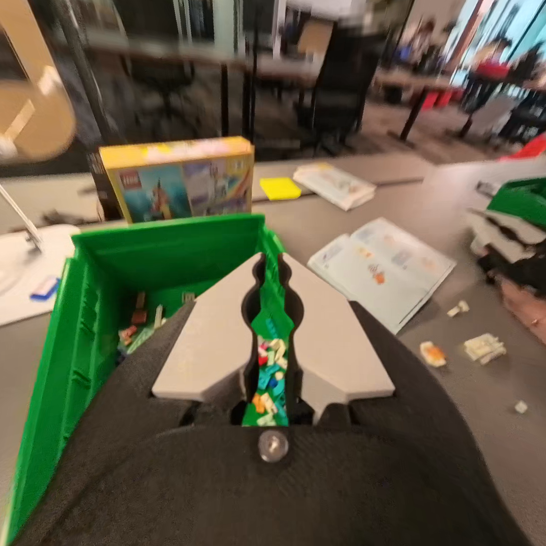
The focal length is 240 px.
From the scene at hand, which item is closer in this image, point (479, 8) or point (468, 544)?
point (468, 544)

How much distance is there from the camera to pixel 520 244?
35.2 cm

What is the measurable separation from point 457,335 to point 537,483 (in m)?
0.167

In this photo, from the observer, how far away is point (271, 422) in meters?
0.243

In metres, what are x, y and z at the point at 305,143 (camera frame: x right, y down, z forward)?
(0.322, -1.271, 2.434)

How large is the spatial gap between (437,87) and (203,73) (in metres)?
4.095

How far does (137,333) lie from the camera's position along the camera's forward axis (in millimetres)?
294

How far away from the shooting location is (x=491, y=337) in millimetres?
338

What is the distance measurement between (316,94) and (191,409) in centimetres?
234.3

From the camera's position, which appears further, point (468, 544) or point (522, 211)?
point (522, 211)

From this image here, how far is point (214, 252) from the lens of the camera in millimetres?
332

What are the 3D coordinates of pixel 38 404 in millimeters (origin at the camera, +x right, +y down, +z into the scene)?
(-147, 83, 152)

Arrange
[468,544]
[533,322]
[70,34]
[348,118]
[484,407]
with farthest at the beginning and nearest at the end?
[348,118] > [70,34] > [533,322] > [484,407] > [468,544]

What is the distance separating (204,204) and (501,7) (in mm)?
7421

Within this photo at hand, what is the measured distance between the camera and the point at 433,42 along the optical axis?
4145 mm

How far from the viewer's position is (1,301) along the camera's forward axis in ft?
0.985

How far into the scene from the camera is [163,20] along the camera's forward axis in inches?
90.62

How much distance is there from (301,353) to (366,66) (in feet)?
7.978

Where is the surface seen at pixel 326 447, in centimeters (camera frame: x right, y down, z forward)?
(1.1, 3.6, 4.9)

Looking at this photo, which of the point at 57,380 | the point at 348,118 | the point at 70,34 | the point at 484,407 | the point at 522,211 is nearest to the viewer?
the point at 57,380

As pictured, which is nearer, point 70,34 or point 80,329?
point 80,329

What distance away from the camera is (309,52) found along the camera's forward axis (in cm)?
225.7

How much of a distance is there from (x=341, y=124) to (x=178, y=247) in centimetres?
233.0
